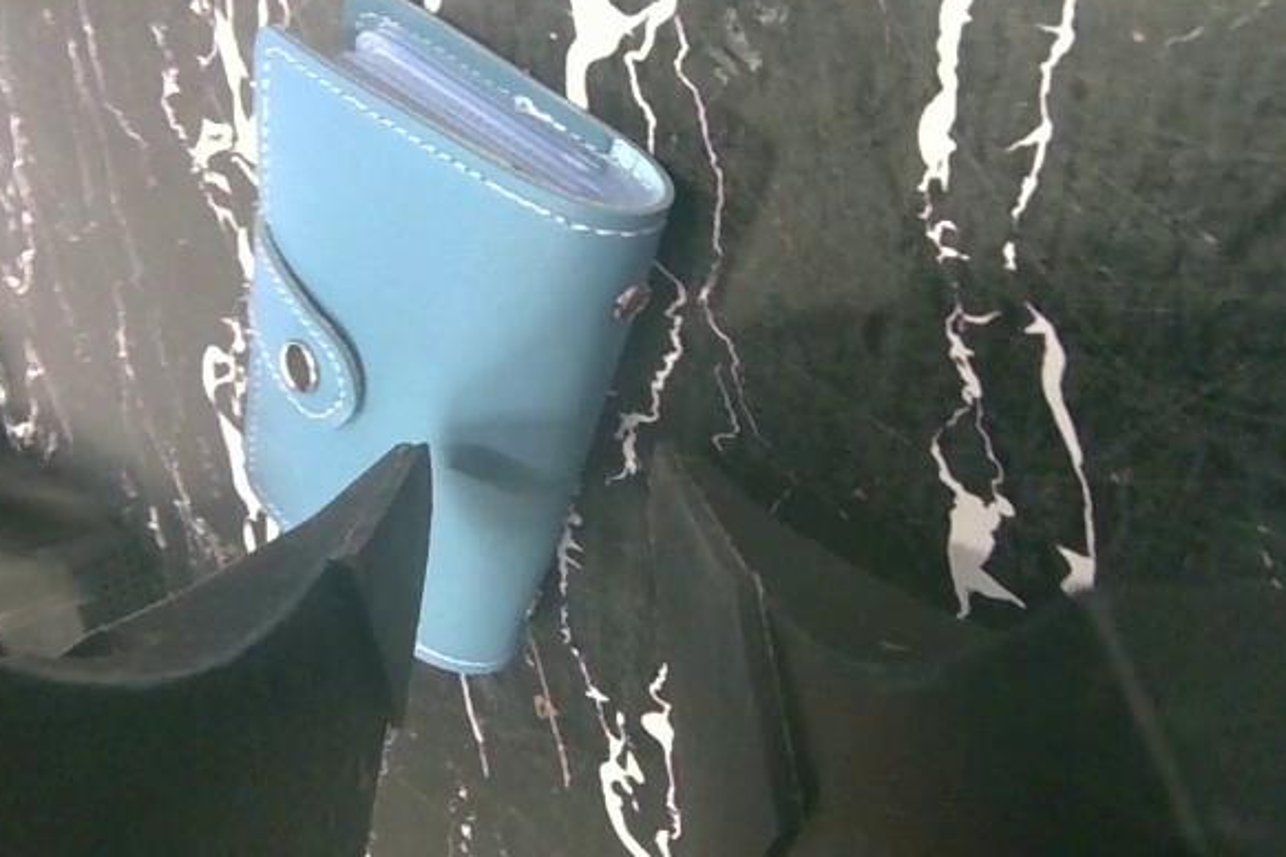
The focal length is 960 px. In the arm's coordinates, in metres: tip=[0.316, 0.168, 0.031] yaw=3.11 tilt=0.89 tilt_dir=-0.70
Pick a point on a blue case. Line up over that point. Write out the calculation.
Blue case: at (456, 255)
Going straight down, the gripper lands at: (545, 456)
Gap right in the picture ≈ -0.010 m
Gap up in the picture ≈ 0.033 m
Picture right, in the arm's axes = (cos(yaw), sin(yaw)) = (cos(3.11), sin(3.11)) = (-1.000, 0.032)
Picture up, in the arm's axes = (-sin(yaw), cos(yaw)) = (-0.032, -1.000)
Move = gap right × picture right + gap up × picture up = -0.010 × (-1.000, 0.032) + 0.033 × (-0.032, -1.000) = (0.009, -0.033) m
Goal = tip + move = (0.316, 0.168) + (0.009, -0.033) = (0.325, 0.135) m
Distance to move = √(0.009² + (-0.033)²) = 0.034 m
Lined up before moving (within 0.02 m)? 0.034 ≥ 0.02, so no
